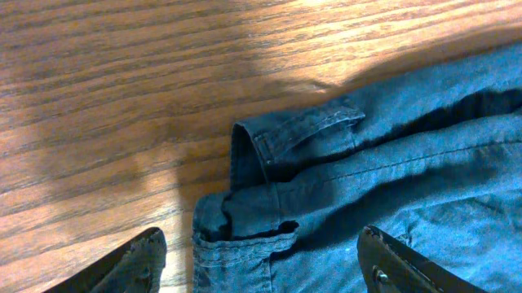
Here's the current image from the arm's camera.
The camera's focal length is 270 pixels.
| the navy cloth at (395, 159) side relative to gripper (left/right) | right |
| the navy cloth at (395, 159) z-depth | 0.12 m |
